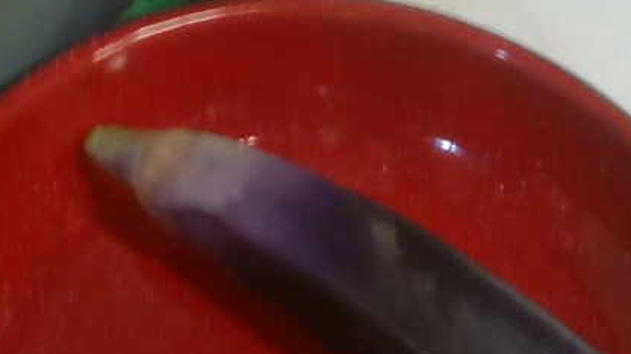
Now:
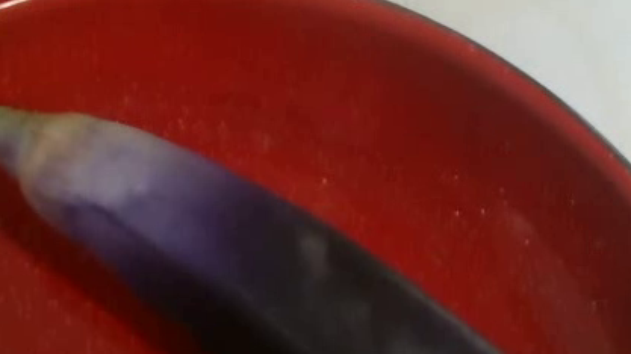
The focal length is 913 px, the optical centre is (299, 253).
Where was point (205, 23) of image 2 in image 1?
[274, 40]
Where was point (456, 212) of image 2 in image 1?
[501, 186]
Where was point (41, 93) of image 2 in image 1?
[144, 112]
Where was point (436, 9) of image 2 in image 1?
[465, 8]
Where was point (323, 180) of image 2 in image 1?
[383, 168]
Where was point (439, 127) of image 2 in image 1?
[481, 113]
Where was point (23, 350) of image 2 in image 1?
[153, 330]
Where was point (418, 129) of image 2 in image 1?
[462, 116]
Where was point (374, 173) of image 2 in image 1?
[427, 157]
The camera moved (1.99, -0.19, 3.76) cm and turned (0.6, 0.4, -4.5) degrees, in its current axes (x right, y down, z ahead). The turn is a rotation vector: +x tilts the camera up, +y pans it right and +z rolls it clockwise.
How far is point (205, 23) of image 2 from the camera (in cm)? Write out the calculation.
Match in image 1: (274, 40)
Lens distortion: small
Without the rotation = (274, 40) rotated by (-0.6, -0.4, 4.5) degrees = (284, 48)
Shift in x = 284 - 205 = 79 px
Pixels from centre = 284 - 299 = -15 px
Depth = (focal length * move right - pixels from centre * move ahead) / shift = (913 * 1.99 - (-15) * 3.76) / 79 = (1816.87 - (-56.4)) / 79 = 1873.27 / 79 = 23.7 cm
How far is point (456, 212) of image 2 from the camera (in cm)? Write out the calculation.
Match in image 1: (501, 186)
Lens distortion: small
Without the rotation = (501, 186) rotated by (-0.6, -0.4, 4.5) degrees = (498, 211)
Shift in x = 498 - 456 = 42 px
Pixels from centre = 498 - 299 = 199 px
Depth = (focal length * move right - pixels from centre * move ahead) / shift = (913 * 1.99 - 199 * 3.76) / 42 = (1816.87 - 748.24) / 42 = 1068.63 / 42 = 25.4 cm
